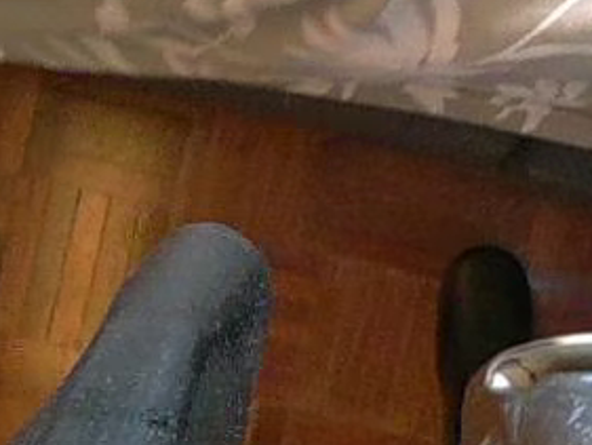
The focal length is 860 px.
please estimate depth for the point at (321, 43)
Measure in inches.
about 11.8 in

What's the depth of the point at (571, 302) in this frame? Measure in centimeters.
about 64.9 cm

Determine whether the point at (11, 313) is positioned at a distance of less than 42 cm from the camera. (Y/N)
N

